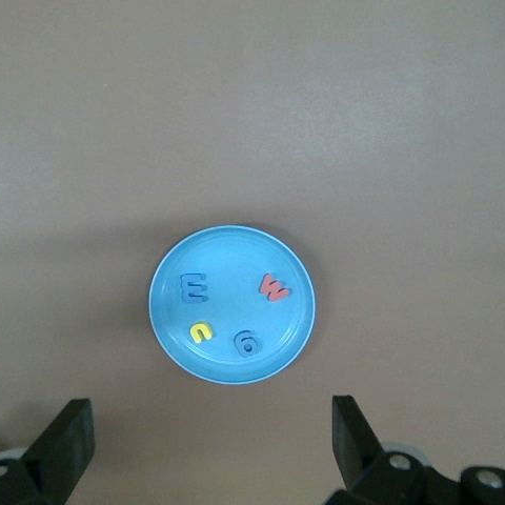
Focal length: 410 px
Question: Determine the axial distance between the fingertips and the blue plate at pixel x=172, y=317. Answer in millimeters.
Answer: About 338 millimeters.

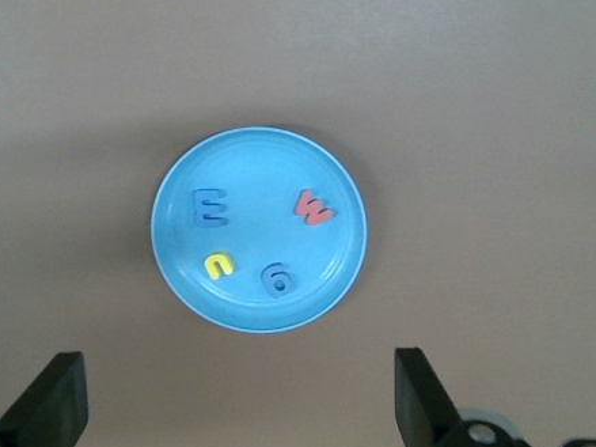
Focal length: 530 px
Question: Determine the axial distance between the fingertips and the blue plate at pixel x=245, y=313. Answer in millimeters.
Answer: About 334 millimeters.

